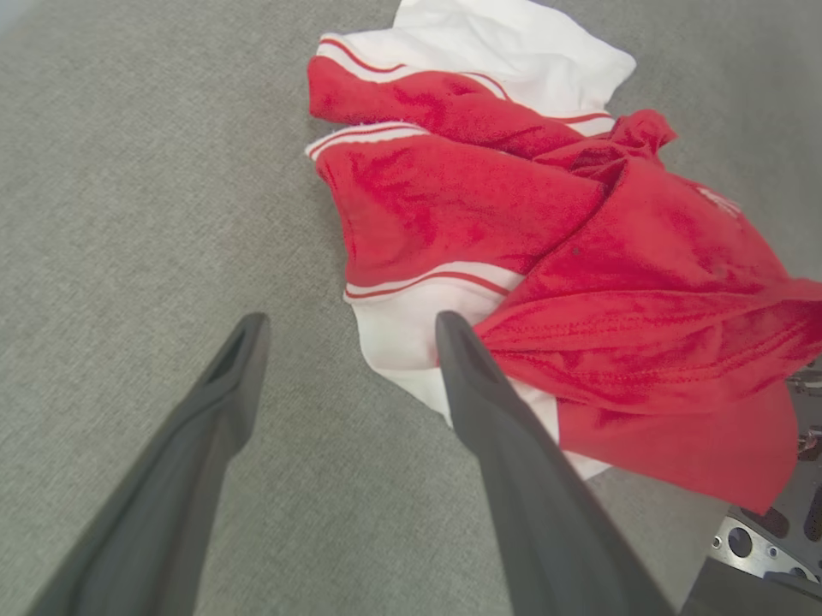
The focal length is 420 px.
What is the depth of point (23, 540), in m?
0.16
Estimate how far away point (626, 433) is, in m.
0.17
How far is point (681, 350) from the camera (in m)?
0.16
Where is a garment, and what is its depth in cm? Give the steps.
Location: (550, 257)
Edges: (309, 94), (790, 399)
Span in pixels = sqrt((790 - 309)^2 + (399 - 94)^2) = 570 px
Physical span: about 24.5 cm
Depth = focal length * physical span / span in pixels = 420 * 24.5 / 570 = 18.1 cm
